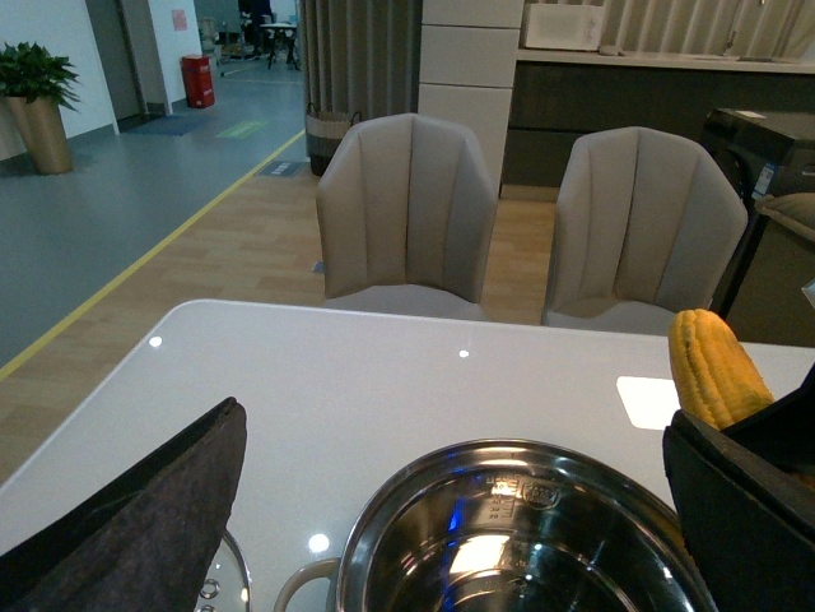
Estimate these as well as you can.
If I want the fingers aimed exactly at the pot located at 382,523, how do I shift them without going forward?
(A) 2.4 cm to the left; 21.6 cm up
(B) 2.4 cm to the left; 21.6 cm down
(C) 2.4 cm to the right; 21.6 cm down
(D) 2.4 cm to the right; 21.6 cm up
B
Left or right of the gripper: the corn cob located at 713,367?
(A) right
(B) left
A
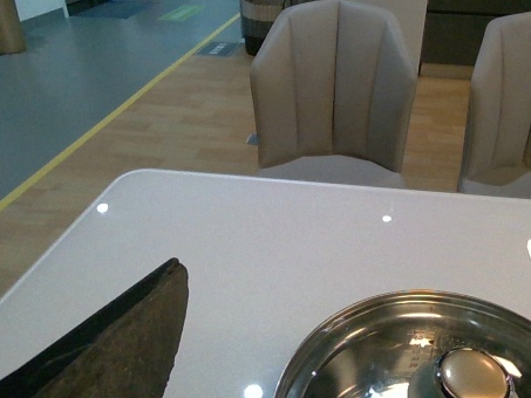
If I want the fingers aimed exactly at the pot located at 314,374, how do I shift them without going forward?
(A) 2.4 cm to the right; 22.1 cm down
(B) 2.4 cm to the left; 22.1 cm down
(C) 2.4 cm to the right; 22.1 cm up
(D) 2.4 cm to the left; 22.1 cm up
B
